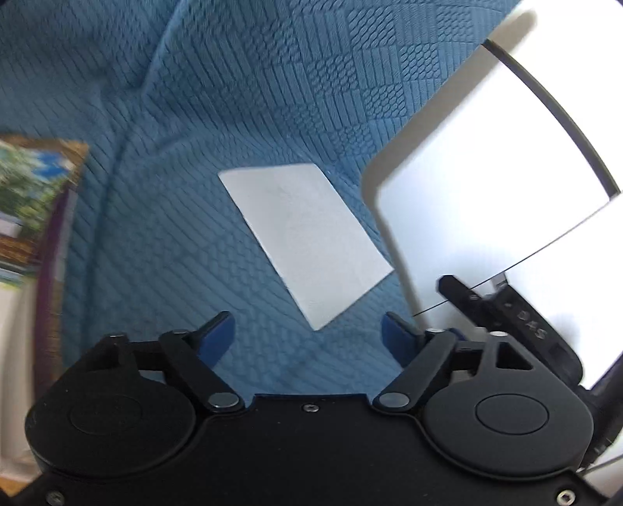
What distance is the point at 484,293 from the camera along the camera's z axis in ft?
1.21

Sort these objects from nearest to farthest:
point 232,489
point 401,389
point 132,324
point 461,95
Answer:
point 232,489, point 401,389, point 132,324, point 461,95

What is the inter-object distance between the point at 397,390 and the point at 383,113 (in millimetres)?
395

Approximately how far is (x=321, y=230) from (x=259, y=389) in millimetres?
190

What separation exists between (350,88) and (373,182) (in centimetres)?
22.9

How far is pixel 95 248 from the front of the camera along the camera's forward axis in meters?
0.17

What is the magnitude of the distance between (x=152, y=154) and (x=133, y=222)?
0.08 metres

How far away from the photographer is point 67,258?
0.497ft

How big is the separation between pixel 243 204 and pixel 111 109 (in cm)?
18.1

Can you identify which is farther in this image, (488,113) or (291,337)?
(488,113)

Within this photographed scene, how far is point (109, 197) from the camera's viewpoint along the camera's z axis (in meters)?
0.20

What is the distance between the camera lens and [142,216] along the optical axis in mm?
207

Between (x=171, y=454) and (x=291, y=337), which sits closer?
(x=171, y=454)

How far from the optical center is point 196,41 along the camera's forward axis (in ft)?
0.75

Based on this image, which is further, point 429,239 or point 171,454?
point 429,239

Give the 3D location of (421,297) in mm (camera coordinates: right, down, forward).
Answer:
(183, 85, 454)

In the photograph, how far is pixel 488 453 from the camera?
1.45 inches

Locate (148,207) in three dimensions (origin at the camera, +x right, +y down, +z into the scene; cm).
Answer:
(-13.4, -3.2, 21.4)

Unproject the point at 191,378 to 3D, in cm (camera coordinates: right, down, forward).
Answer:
(-3.1, 3.5, 6.7)

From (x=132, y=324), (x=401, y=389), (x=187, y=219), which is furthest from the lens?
(x=187, y=219)

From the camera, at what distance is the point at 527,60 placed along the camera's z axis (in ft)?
0.97

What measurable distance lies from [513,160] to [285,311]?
1.236ft

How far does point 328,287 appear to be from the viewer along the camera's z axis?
0.29 m
